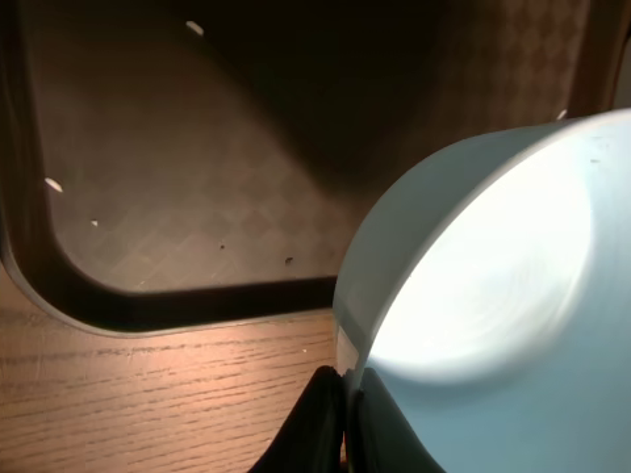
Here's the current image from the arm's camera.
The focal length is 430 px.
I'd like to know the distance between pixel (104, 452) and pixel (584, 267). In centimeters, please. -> It's about 24 centimeters.
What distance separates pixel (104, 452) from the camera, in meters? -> Somewhere near 0.22 meters.
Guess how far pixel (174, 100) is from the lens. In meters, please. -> Estimated at 0.18 meters.
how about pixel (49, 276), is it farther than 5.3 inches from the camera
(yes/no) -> yes
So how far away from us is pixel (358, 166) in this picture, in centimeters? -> That's 21 centimeters.
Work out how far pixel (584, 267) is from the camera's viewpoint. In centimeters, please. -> 14 centimeters.
